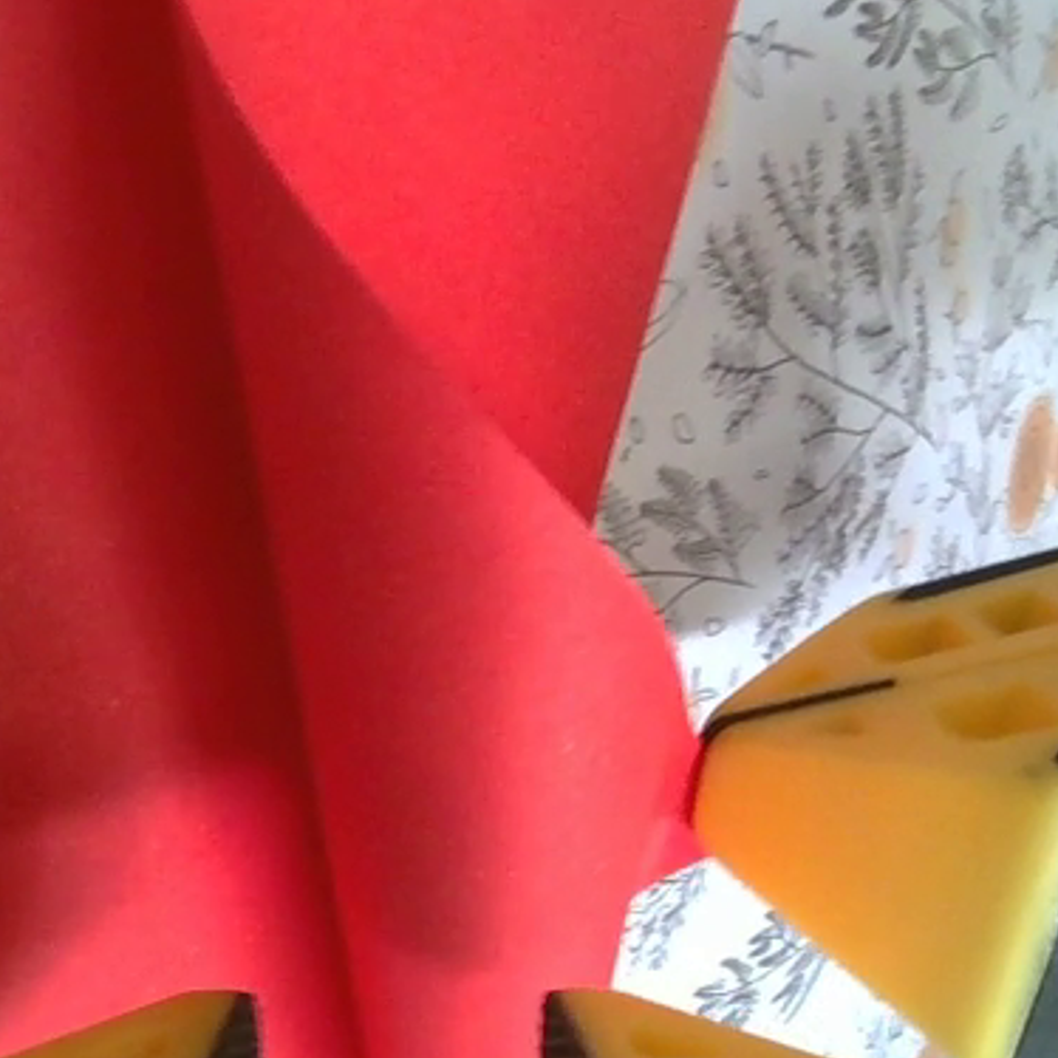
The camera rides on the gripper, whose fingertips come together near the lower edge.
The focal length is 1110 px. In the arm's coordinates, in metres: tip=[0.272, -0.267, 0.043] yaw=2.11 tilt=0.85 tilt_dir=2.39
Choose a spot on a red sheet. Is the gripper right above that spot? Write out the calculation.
Red sheet: at (236, 660)
Going straight down, the gripper lands at: (189, 923)
Error right in the picture: about 0.007 m
Error up in the picture: about 0.026 m
Picture right, in the arm's axes = (cos(yaw), sin(yaw)) = (cos(2.11), sin(2.11)) = (-0.513, 0.858)
Picture up, in the arm's axes = (-sin(yaw), cos(yaw)) = (-0.858, -0.513)
Move = error right * picture right + error up * picture up = 0.007 * (-0.513, 0.858) + 0.026 * (-0.858, -0.513) = (-0.026, -0.007) m
New position = tip + move = (0.272, -0.267) + (-0.026, -0.007) = (0.246, -0.274) m
Length of the move = sqrt((-0.026)^2 + (-0.007)^2) = 0.027 m
Lined up (within 0.02 m)? 0.027 >= 0.02, so no
